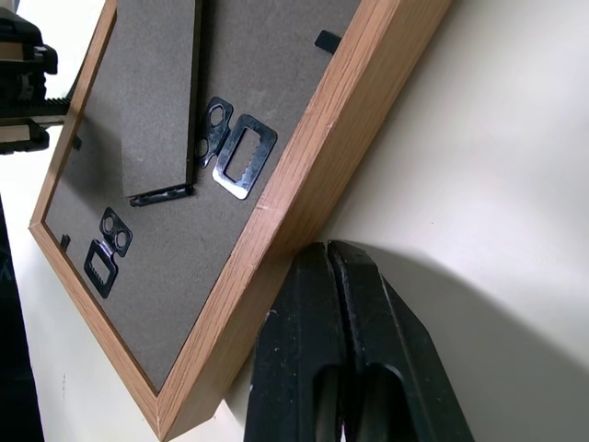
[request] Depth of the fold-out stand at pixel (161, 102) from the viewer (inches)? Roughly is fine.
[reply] 5 in
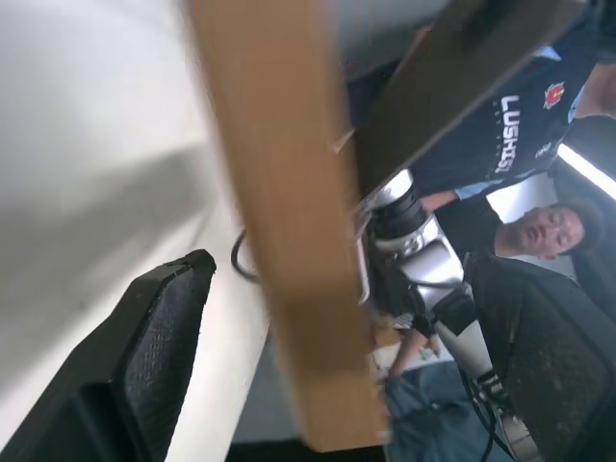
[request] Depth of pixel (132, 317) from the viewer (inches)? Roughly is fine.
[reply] 3 in
